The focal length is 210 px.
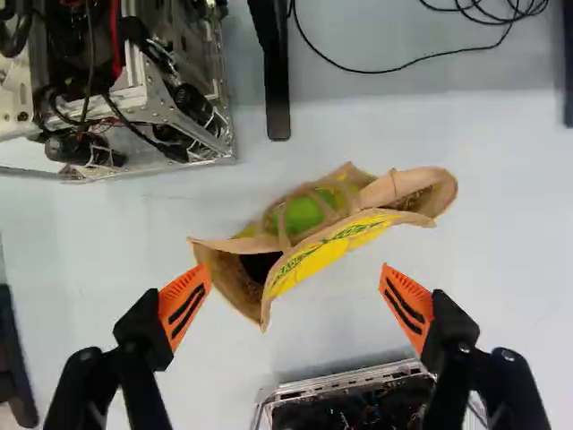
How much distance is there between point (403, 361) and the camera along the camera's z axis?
25.12 inches

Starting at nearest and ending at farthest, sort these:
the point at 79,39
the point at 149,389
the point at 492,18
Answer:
1. the point at 149,389
2. the point at 79,39
3. the point at 492,18

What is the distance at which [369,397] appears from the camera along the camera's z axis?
1.992 ft

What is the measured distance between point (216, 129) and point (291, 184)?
0.838ft

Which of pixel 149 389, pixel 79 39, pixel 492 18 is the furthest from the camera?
pixel 492 18

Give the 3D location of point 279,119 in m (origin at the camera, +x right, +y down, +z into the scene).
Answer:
(-0.040, -0.303, 0.619)

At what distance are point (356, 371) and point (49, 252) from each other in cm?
113.4

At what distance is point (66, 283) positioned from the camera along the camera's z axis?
754 mm

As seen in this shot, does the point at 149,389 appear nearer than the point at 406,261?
Yes

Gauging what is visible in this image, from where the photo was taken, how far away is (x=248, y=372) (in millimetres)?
734

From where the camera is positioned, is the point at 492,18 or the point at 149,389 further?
the point at 492,18

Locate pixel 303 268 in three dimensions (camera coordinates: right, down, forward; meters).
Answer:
(0.026, 0.113, 0.543)

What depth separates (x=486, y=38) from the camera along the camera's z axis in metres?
0.593

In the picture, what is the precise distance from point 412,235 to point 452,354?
0.627m

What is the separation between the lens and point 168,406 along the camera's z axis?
768mm

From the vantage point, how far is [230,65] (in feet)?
2.118

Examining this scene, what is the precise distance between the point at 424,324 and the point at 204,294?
15.5 cm

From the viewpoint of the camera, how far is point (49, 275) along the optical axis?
2.481ft

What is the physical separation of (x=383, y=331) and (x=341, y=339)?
0.139 m

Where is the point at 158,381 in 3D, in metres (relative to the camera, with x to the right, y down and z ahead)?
(-0.493, 0.573, 0.764)

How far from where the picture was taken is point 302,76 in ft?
2.084

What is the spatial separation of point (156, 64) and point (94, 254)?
2.485ft
